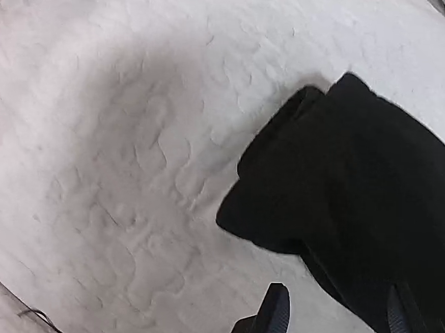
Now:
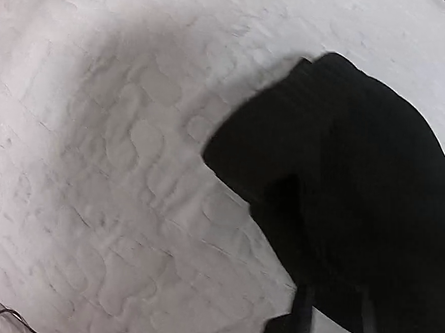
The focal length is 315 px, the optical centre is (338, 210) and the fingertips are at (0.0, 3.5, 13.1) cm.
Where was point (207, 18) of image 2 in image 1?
[223, 37]
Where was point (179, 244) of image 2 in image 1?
[206, 240]
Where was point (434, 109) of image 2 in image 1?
[433, 114]
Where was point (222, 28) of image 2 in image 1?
[237, 46]
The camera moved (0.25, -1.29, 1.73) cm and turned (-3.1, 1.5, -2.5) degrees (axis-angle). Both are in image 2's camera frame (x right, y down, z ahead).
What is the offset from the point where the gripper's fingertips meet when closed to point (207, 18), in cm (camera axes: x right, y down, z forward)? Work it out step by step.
Match in image 1: (223, 37)
Lens distortion: too large to triangulate
Depth by eye: about 15.5 cm
Right of the camera: about -8.0 cm
Down from the camera: about -11.8 cm
Offset = (right, down, depth) - fingertips = (-8.0, -11.8, 15.5) - (0.0, 3.5, 13.1) = (-8.0, -15.3, 2.4) cm
If I closed now, would that point be between the fingertips? no
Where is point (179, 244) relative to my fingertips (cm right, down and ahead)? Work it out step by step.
Match in image 1: (206, 240)
Lens distortion: large, but it mostly cancels out here
Without the rotation = (206, 240) rotated by (3.1, -1.5, 2.5) degrees = (196, 217)
Parallax in y = 217 - 244 = -27 px
Pixels from centre = 217 - 210 = 7 px
Depth = (focal length * move down - pixels from centre * move ahead) / parallax = (315 * (-1.29) - 7 * 1.73) / (-27) = (-406.35 - 12.11) / (-27) = -418.46 / (-27) = 15.5 cm
Right of the camera: about -8.6 cm
Down from the camera: about 1.9 cm
Offset = (right, down, depth) - fingertips = (-8.6, 1.9, 15.5) - (0.0, 3.5, 13.1) = (-8.6, -1.6, 2.4) cm
If I closed now, would that point be between the fingertips? no
